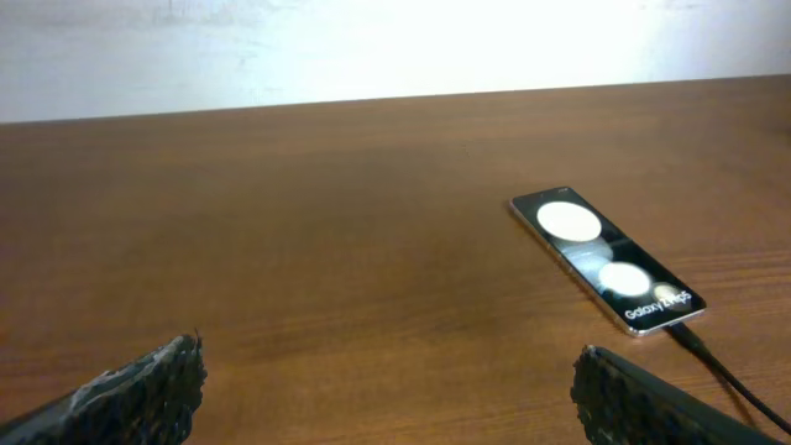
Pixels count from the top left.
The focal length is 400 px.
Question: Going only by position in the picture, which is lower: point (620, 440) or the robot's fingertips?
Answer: Point (620, 440).

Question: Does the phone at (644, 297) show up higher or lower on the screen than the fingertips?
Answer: Higher.

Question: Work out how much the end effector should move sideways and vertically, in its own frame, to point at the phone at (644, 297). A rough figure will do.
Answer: Right 19 centimeters / down 11 centimeters.

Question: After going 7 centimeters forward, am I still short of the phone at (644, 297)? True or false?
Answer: True.

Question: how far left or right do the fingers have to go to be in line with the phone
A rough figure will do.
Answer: Right 19 centimeters.

